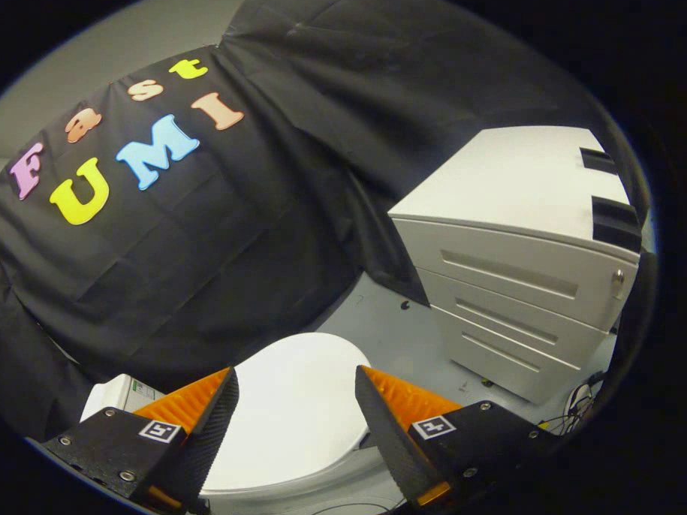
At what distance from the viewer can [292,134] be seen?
1006 millimetres

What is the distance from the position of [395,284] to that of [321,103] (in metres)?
0.971

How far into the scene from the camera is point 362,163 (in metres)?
0.919

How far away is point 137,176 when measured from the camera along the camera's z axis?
74.2 cm

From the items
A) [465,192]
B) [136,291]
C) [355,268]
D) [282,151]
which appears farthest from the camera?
[355,268]

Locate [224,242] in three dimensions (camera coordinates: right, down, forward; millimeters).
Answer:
(-510, -82, 978)

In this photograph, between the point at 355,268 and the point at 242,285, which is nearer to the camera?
the point at 242,285

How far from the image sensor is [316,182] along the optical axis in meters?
1.134

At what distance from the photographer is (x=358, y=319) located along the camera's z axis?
108.3 centimetres

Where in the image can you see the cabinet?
(518, 251)

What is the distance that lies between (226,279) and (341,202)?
70.0 cm

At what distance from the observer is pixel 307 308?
47.86 inches

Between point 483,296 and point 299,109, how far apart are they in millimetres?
1025

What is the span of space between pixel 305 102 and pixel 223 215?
0.679 meters

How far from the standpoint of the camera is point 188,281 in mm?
891

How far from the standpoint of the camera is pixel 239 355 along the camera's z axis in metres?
1.025

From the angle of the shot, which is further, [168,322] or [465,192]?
[168,322]

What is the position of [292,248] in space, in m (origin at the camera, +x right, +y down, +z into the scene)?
(-0.242, -0.049, 1.158)
